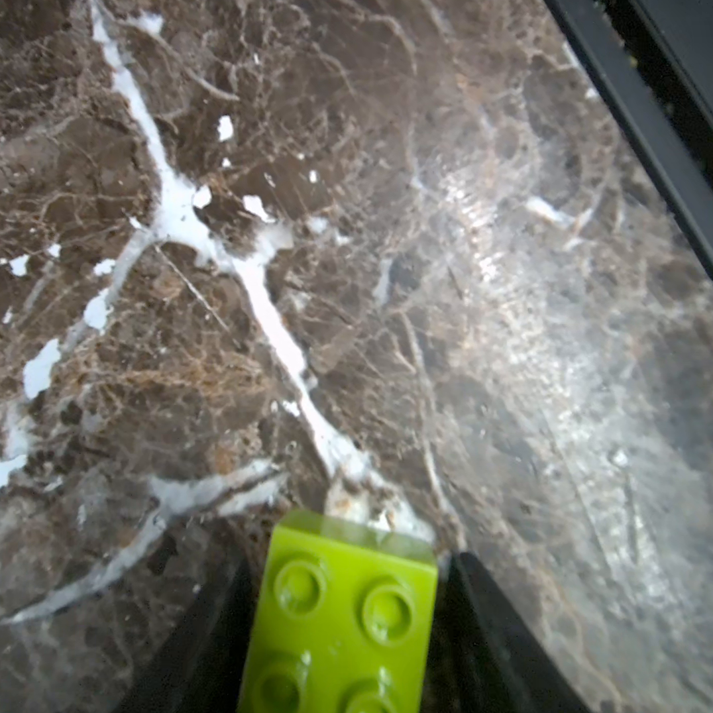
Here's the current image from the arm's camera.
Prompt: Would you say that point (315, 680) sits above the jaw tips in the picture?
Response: no

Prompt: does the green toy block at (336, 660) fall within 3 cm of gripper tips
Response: yes

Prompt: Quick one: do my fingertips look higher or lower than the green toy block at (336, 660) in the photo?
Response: higher

